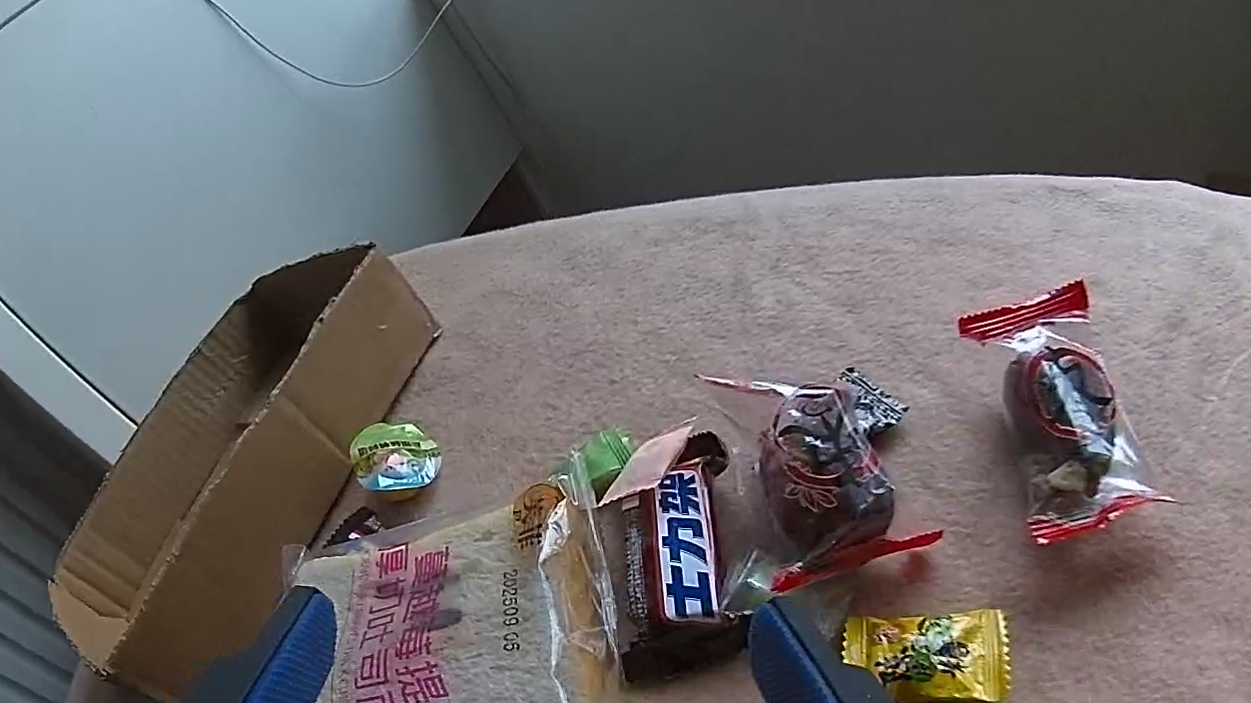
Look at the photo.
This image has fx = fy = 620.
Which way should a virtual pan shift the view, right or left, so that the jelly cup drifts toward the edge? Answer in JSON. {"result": "right"}
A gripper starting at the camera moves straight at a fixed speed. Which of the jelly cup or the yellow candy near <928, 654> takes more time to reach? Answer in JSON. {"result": "the jelly cup"}
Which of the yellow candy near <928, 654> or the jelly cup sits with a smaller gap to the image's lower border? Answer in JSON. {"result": "the yellow candy"}
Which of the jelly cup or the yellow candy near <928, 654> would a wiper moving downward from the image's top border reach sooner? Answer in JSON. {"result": "the jelly cup"}
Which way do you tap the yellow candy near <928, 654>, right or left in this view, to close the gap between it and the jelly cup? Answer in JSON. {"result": "left"}
